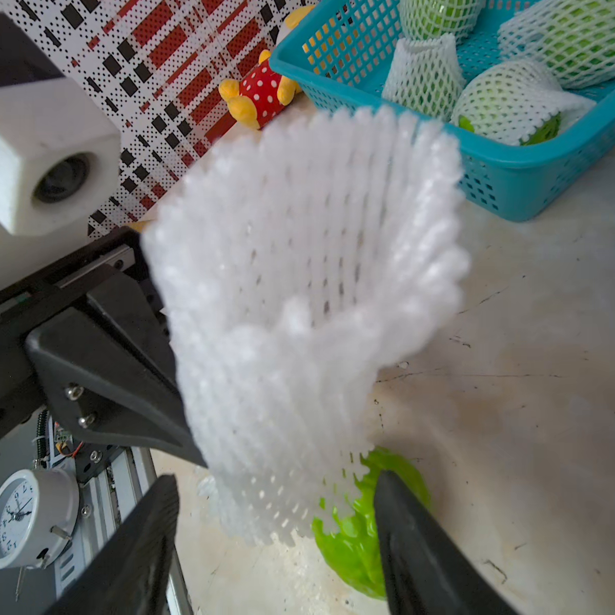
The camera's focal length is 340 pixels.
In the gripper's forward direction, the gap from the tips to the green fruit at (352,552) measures 5cm.
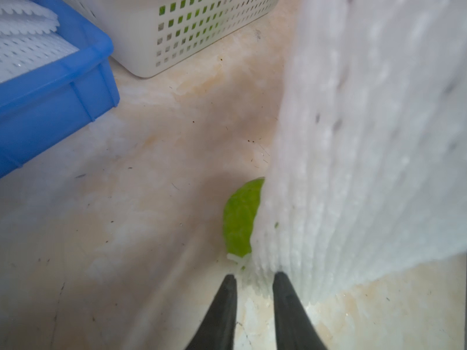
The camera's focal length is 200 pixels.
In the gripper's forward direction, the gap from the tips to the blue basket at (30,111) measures 7cm.
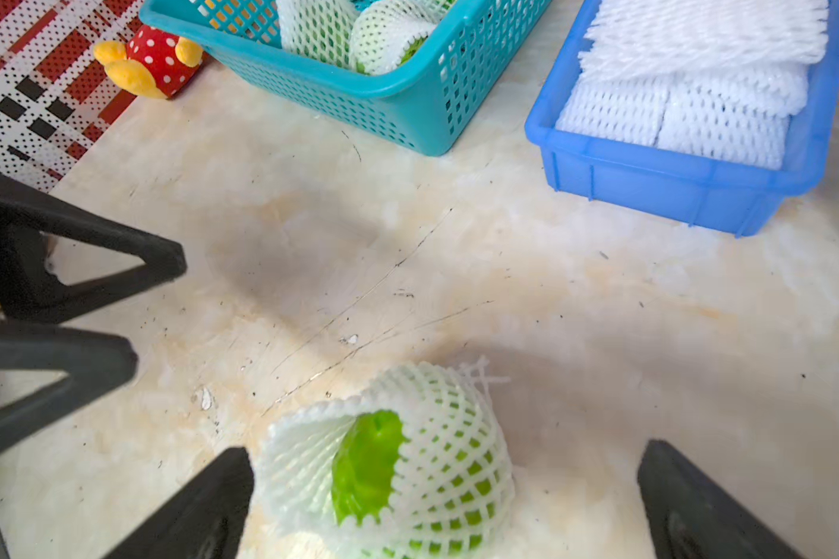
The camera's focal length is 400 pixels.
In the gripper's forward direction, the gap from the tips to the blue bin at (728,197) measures 13cm.
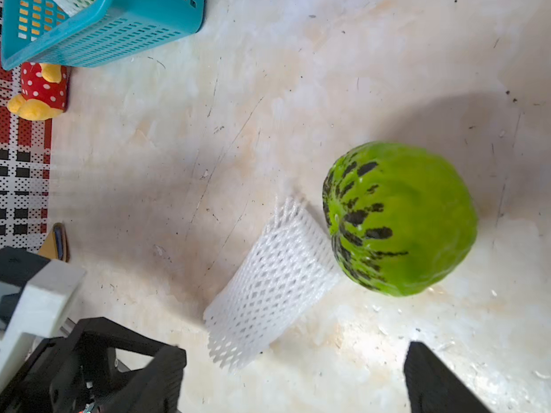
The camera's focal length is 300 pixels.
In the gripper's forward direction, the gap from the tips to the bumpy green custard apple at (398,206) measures 5cm.
